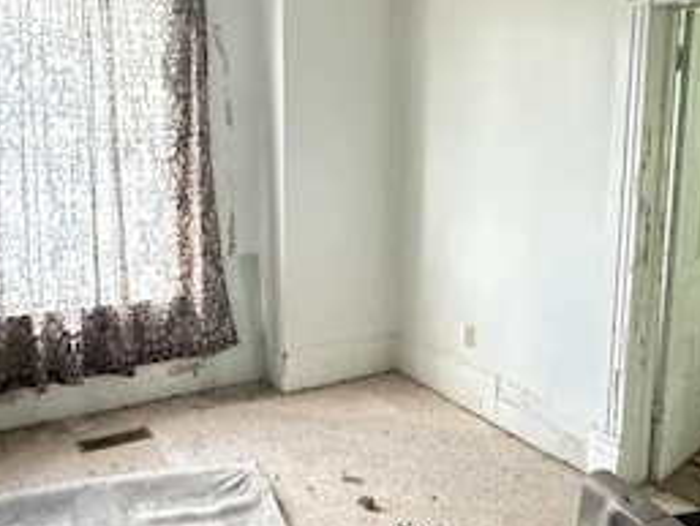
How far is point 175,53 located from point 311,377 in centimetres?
177

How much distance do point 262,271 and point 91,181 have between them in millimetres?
994

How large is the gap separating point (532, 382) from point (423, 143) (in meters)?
1.28

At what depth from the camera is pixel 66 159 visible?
2.99 m

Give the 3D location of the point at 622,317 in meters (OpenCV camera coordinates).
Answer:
(1.02, 0.19, 2.68)

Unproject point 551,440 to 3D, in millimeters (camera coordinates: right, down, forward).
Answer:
(840, 729, 3032)

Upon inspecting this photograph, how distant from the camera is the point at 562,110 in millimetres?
2787

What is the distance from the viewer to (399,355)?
12.9 feet

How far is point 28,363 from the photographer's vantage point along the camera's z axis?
3.09 m

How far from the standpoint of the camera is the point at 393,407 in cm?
349

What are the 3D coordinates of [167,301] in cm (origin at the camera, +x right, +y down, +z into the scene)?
(-90, 17, 338)

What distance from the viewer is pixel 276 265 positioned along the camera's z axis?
354 centimetres

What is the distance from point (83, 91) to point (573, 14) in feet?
6.83

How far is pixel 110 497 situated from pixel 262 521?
602 mm

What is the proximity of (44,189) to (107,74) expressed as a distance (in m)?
0.58

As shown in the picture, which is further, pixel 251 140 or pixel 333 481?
pixel 251 140

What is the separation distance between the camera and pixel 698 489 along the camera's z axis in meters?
2.82

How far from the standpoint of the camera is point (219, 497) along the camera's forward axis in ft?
8.68

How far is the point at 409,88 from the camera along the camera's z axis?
11.7ft
